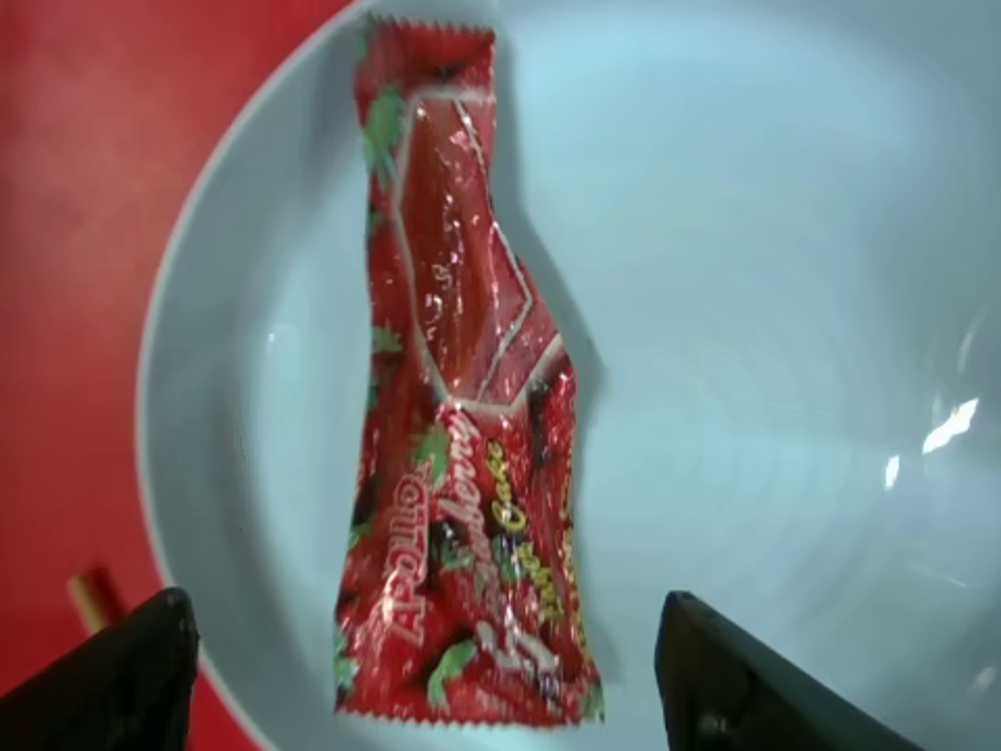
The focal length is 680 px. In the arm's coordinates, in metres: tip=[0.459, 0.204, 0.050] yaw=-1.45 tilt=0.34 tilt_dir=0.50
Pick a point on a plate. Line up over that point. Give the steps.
Plate: at (795, 176)
Where the gripper would land: (451, 528)
Gap right in the image ≈ 0.063 m
Gap up in the image ≈ 0.068 m
Image right, in the arm's axes = (cos(yaw), sin(yaw)) = (cos(-1.45), sin(-1.45)) = (0.121, -0.993)
Image up, in the arm's axes = (-sin(yaw), cos(yaw)) = (0.993, 0.121)
Move = gap right · image right + gap up · image up = 0.063 · (0.121, -0.993) + 0.068 · (0.993, 0.121) = (0.075, -0.054) m
New position = tip + move = (0.459, 0.204) + (0.075, -0.054) = (0.534, 0.150) m
Length of the move = √(0.075² + (-0.054)²) = 0.092 m
Lined up already (within 0.02 m)? 0.092 ≥ 0.02, so no
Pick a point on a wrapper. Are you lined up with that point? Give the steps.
Wrapper: at (461, 649)
Where the gripper would land: (451, 528)
Gap right in the image ≈ 0.002 m
Gap up in the image ≈ -0.025 m
Image right, in the arm's axes = (cos(yaw), sin(yaw)) = (cos(-1.45), sin(-1.45)) = (0.121, -0.993)
Image up, in the arm's axes = (-sin(yaw), cos(yaw)) = (0.993, 0.121)
Move = gap right · image right + gap up · image up = 0.002 · (0.121, -0.993) + (-0.025) · (0.993, 0.121) = (-0.025, -0.005) m
New position = tip + move = (0.459, 0.204) + (-0.025, -0.005) = (0.434, 0.199) m
Length of the move = √((-0.025)² + (-0.005)²) = 0.025 m
Lined up (within 0.02 m)? 0.025 ≥ 0.02, so no
